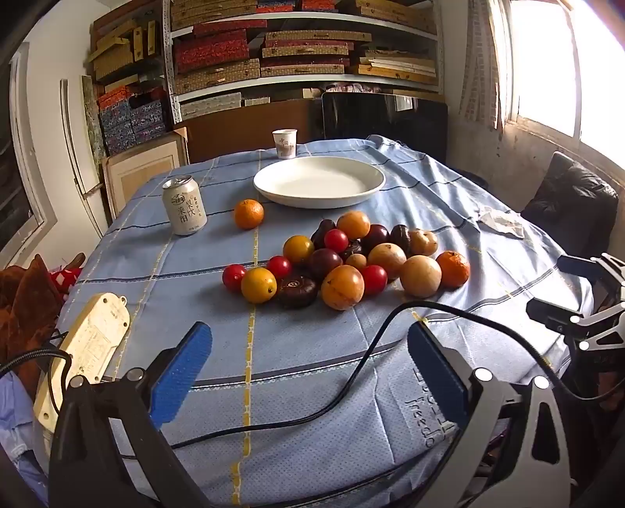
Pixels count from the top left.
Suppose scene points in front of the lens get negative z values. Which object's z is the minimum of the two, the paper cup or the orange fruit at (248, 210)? the paper cup
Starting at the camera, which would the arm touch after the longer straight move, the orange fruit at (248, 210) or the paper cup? the paper cup
